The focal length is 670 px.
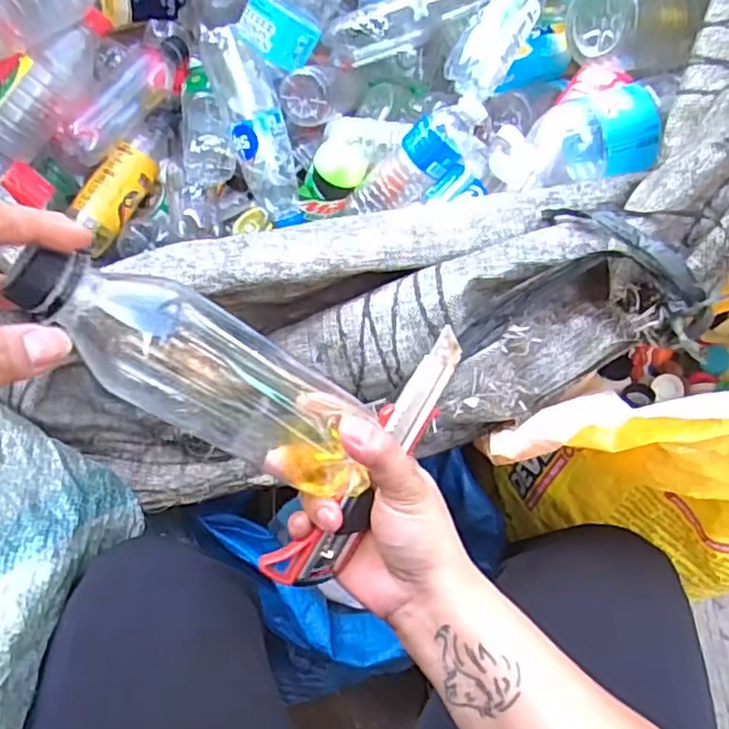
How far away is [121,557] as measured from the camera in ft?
1.619

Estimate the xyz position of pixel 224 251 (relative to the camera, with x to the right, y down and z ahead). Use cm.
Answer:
(-11.3, -9.1, 53.9)

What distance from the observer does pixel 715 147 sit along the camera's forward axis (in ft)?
1.476

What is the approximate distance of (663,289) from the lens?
0.465 m

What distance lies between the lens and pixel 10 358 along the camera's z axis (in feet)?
0.751

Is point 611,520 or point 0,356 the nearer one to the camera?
point 0,356

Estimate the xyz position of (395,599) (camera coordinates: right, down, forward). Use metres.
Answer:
(0.016, 0.122, 0.347)

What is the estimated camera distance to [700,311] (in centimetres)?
44.8

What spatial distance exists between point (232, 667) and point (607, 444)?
0.316m

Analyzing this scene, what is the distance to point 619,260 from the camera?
0.483m

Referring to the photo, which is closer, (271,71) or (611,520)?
(611,520)

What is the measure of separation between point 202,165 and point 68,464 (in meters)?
0.353

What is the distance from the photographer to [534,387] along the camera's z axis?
0.506 m

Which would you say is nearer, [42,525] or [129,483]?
[42,525]

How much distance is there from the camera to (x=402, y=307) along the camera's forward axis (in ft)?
1.717

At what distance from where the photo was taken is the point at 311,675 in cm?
74.2

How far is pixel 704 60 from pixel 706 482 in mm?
324

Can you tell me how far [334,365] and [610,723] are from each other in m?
0.317

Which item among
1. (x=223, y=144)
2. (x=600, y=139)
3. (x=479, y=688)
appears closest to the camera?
(x=479, y=688)

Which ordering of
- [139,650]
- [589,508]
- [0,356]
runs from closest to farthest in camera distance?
1. [0,356]
2. [139,650]
3. [589,508]

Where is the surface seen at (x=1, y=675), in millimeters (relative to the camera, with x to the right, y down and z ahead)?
(-231, 198, 426)

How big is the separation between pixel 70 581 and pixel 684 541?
1.677 ft

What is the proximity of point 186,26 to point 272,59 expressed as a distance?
0.156 m
